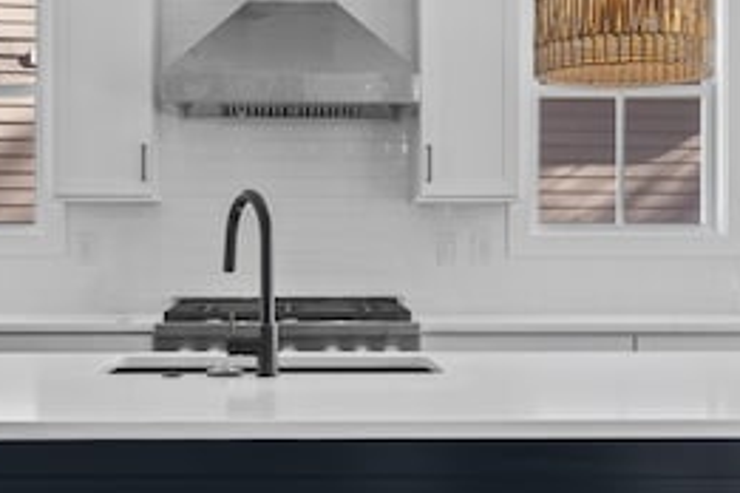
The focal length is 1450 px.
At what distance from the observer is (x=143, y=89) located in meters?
5.46

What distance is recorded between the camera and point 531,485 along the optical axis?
2.79 metres

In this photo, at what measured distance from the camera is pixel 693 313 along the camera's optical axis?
5.98 meters

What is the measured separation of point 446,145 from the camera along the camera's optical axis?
555 cm

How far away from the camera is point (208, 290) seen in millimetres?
5859

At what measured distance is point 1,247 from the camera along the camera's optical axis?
5843 mm

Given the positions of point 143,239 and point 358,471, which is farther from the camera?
point 143,239

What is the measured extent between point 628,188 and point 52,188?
2.37 m

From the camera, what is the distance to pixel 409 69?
17.2ft

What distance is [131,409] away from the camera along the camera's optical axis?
235 centimetres

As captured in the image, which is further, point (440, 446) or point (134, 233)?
point (134, 233)

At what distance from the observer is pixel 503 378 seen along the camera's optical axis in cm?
291

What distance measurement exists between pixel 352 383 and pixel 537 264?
323cm

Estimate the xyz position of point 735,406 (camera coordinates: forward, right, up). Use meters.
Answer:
(2.46, 0.62, -0.27)

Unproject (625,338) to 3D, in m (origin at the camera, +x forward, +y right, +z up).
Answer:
(5.29, 0.92, -0.33)

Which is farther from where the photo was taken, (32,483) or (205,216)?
(205,216)

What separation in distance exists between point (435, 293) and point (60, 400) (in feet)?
11.6

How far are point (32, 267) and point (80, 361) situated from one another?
2722 millimetres

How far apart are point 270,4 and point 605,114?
1534 mm

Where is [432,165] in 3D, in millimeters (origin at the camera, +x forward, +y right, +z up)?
(5537, 236, 308)

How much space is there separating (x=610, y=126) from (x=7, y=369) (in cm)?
361
